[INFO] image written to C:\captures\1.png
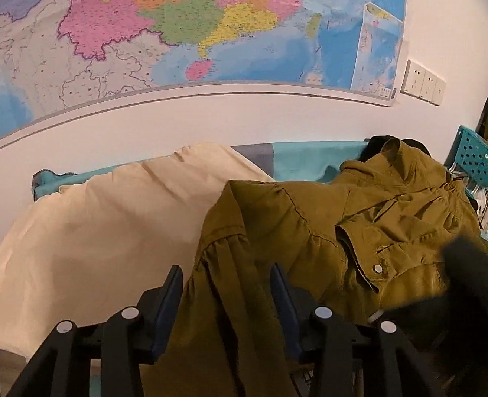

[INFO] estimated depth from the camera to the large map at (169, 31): 22 cm
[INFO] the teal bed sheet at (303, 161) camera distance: 41 cm
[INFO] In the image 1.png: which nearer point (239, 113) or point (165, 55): point (165, 55)
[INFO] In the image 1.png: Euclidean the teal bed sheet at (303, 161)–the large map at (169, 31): 31 cm
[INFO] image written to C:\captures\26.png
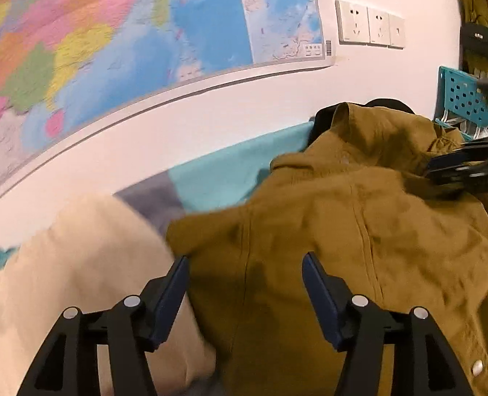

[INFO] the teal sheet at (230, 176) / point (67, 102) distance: 25 cm
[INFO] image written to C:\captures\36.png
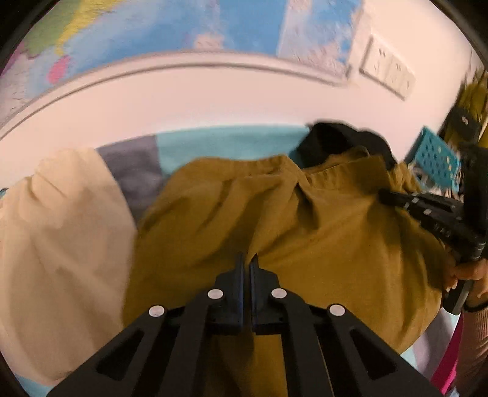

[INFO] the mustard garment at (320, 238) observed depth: 15 cm
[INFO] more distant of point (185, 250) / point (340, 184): point (340, 184)
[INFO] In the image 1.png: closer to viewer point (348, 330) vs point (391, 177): point (348, 330)
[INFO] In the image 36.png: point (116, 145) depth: 19 cm
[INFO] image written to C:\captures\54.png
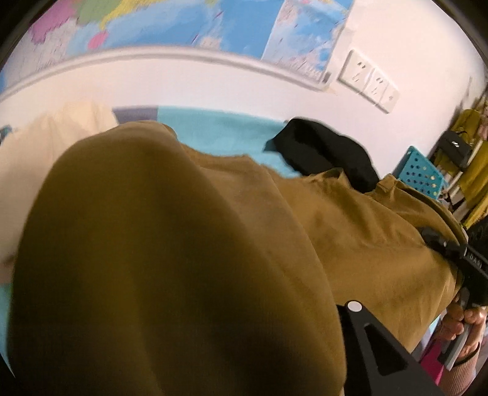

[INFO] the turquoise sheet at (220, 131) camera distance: 31 cm
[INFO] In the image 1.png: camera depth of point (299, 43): 28 cm
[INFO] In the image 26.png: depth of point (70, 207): 22 cm
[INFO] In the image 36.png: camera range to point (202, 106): 22 cm
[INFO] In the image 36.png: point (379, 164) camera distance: 21 cm
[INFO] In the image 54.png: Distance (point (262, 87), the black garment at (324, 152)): 16 cm
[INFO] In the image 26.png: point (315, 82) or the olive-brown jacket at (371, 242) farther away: point (315, 82)
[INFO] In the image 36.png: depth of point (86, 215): 11 cm
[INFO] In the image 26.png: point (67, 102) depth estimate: 19 cm
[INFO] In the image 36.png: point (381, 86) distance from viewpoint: 26 cm
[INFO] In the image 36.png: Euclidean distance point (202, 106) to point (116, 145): 13 cm
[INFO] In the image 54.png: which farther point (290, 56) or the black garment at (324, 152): the black garment at (324, 152)
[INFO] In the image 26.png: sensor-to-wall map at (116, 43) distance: 18 cm
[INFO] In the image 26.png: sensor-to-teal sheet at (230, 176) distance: 33 cm
